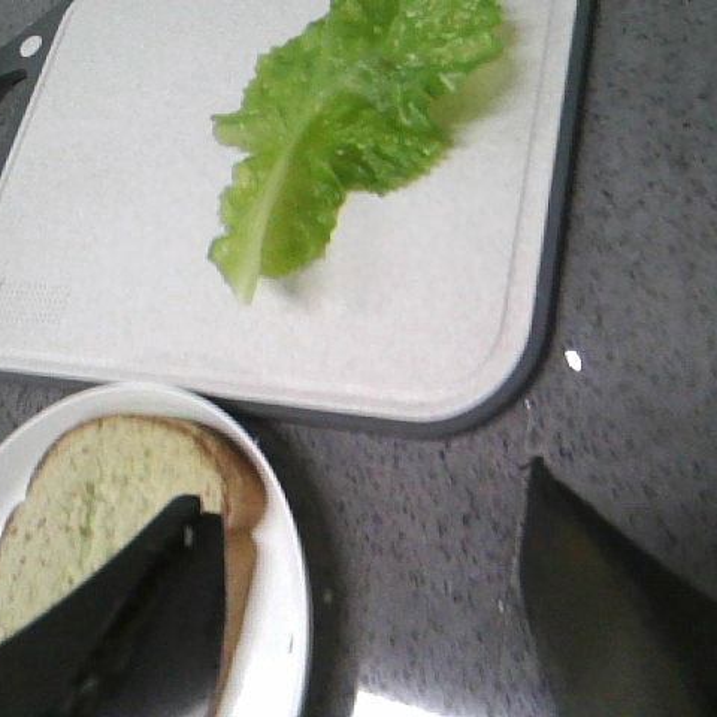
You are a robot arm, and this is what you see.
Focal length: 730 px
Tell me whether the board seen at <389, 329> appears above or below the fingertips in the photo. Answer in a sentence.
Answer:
In the photo, the board seen at <389, 329> is above the fingertips.
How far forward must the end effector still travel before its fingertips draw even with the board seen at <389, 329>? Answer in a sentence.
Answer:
Looking down the gripper's axis, the fingertips are behind the board seen at <389, 329> by 16.5 cm.
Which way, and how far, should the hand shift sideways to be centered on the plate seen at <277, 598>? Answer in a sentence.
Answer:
Measured sideways from the fingers, the position of the plate seen at <277, 598> is 3.0 cm to the left.
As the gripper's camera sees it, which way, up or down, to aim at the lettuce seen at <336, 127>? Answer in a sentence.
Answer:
In the camera picture, the jaws need to travel toward the lettuce seen at <336, 127> by going up.
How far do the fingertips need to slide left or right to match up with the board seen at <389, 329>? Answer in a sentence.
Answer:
Measured sideways from the fingers, the position of the board seen at <389, 329> is 0.9 cm to the right.
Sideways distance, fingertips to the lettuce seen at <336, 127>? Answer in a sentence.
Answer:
Relative to the jaws, the side-to-side position of the lettuce seen at <336, 127> is 1.2 cm to the left.
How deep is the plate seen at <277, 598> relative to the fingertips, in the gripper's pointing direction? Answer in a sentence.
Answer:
In the pointing direction, the distance still to close between the jaws and the plate seen at <277, 598> is 11.1 cm.
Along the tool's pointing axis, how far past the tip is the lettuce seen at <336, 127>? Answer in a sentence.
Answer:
Measured along the approach axis, the fingertips are short of the lettuce seen at <336, 127> by 22.2 cm.
